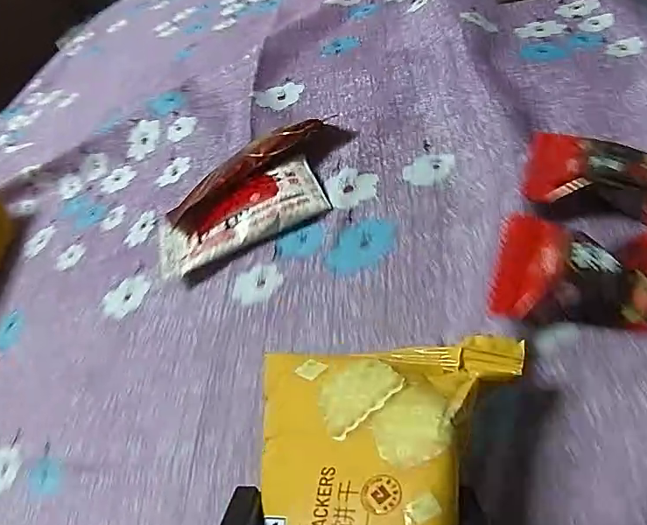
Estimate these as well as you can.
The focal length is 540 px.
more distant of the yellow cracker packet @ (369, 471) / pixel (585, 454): pixel (585, 454)
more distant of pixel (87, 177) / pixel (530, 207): pixel (87, 177)
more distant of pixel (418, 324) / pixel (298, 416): pixel (418, 324)
